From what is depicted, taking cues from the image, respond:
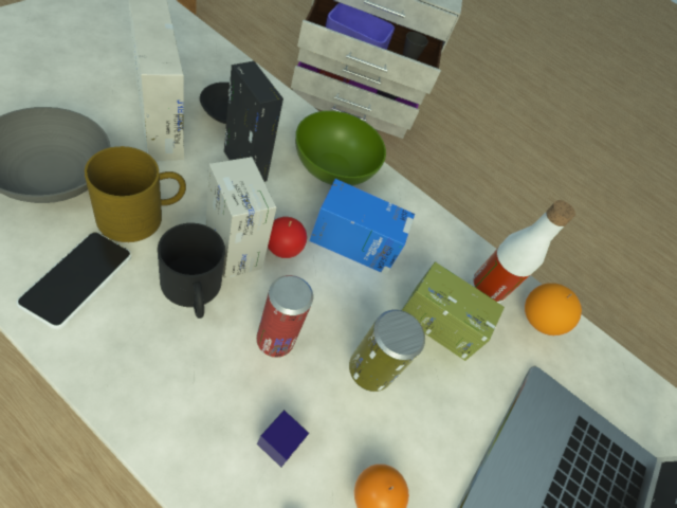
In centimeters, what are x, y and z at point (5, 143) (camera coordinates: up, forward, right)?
(16.2, 72.9, -48.6)

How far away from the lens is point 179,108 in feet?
2.41

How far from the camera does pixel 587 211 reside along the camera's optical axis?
2.20 metres

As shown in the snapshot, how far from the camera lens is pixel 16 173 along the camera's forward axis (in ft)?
2.38

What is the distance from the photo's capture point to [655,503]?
66.3cm

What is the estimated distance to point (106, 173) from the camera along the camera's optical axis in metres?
0.70

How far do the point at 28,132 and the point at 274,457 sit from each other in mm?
597

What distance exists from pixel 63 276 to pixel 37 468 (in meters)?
0.77

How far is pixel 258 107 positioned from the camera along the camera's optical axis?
27.27 inches

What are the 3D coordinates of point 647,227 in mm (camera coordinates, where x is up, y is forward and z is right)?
(121, 2240, 1390)

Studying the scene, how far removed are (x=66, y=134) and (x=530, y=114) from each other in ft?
7.49

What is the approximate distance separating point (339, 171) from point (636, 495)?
659mm

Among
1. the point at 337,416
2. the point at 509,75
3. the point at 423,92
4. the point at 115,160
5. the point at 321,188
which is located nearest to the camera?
the point at 337,416

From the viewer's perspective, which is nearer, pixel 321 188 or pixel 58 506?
pixel 321 188

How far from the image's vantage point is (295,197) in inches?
33.03

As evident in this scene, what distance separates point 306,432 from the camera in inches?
23.12

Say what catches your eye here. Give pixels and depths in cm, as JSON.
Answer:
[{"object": "block", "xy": [282, 438], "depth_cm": 57.7}, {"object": "box", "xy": [240, 214], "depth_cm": 60.6}, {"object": "mug", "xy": [190, 258], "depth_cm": 72.0}]

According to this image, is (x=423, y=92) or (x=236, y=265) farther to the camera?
(x=423, y=92)
